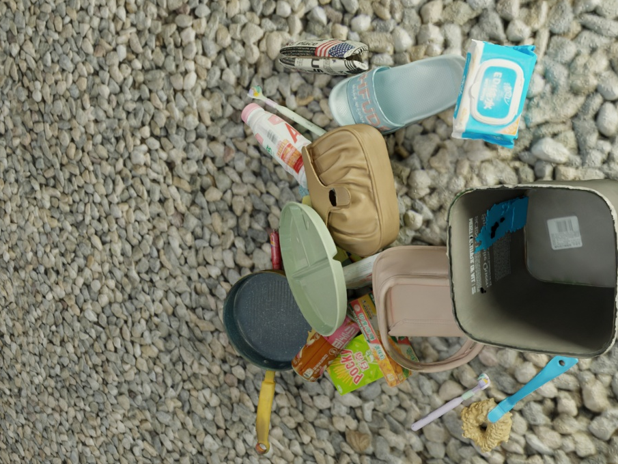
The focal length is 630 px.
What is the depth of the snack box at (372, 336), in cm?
106.1
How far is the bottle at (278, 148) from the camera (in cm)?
110.5
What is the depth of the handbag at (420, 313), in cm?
96.8
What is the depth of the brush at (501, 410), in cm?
96.1
